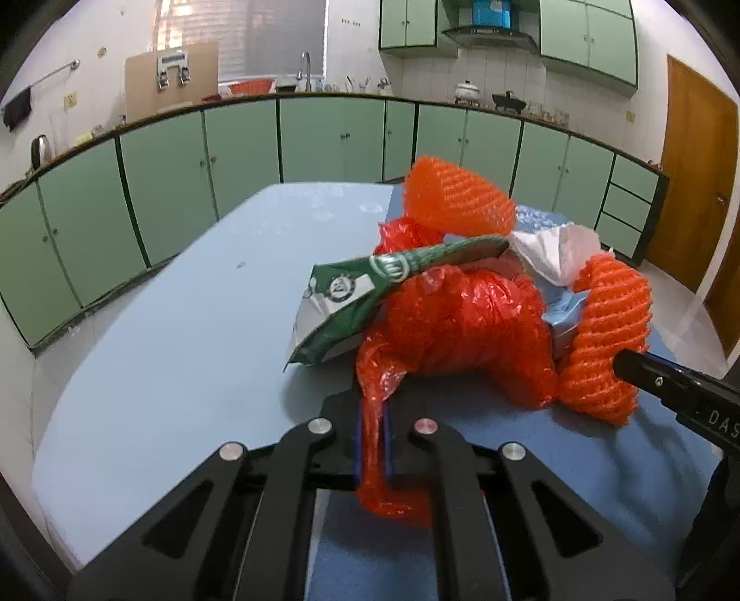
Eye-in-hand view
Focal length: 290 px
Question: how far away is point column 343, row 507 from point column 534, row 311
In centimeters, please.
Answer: 13 cm

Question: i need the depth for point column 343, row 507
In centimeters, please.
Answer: 10 cm

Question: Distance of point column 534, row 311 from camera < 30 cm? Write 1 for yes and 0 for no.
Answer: 1

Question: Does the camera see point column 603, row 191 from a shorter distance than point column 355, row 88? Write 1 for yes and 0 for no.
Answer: 1

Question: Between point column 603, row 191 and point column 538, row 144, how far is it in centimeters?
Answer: 59 cm

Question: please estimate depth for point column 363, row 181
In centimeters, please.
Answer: 203 cm

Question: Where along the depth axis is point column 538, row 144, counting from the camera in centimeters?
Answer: 157 cm

